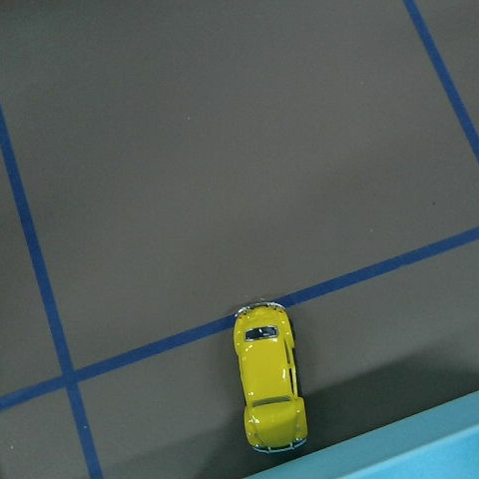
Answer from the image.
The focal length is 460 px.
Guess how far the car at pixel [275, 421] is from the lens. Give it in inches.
12.9 inches.
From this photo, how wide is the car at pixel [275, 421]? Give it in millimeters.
40 millimeters.
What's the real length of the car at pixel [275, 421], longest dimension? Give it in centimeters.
10.7 centimeters.
